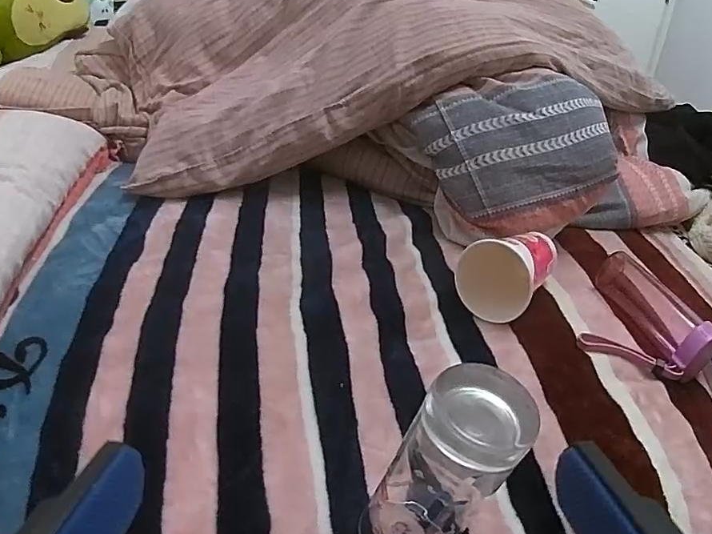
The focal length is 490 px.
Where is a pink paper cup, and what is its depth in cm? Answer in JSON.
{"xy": [503, 276], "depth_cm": 45.3}
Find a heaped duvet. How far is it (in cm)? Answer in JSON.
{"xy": [352, 73], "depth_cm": 58.5}
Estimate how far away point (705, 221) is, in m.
0.740
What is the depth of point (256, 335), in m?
0.415
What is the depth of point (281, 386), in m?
0.377
